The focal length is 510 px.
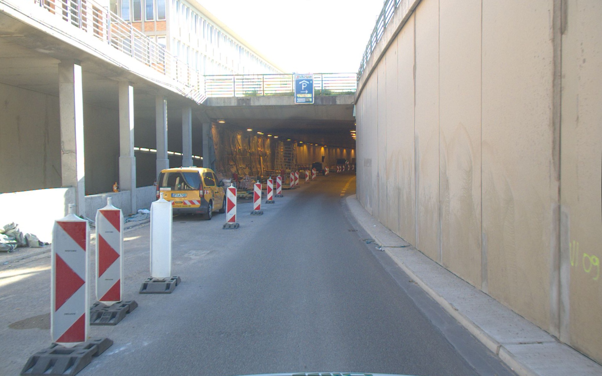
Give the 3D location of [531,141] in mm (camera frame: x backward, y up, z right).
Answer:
(-5239, 426, 2334)

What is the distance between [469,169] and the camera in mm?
7197

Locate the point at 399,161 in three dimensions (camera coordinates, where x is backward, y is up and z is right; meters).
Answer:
(-12.72, 0.55, 2.34)

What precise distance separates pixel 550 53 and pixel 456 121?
115 inches

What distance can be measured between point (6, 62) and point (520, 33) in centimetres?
1479

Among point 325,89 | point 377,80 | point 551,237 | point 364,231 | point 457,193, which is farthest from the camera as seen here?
point 325,89

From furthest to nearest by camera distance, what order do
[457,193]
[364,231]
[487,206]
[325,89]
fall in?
[325,89], [364,231], [457,193], [487,206]

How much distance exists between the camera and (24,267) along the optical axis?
28.3ft

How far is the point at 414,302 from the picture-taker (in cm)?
658

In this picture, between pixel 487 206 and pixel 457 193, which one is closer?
pixel 487 206

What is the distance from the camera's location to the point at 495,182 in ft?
20.5

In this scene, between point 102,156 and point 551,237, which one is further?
point 102,156

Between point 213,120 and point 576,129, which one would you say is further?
point 213,120

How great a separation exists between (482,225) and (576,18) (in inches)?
119

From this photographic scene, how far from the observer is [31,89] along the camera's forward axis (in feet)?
67.0

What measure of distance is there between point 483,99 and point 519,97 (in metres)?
1.10

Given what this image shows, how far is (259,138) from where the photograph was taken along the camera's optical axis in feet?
157

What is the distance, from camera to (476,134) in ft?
22.6

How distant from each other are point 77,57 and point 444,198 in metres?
11.0

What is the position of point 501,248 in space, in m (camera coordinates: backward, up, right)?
(-6.10, -0.73, 2.36)

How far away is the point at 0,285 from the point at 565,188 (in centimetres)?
736

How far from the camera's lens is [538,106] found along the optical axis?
16.6 feet

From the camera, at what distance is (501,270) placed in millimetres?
6113
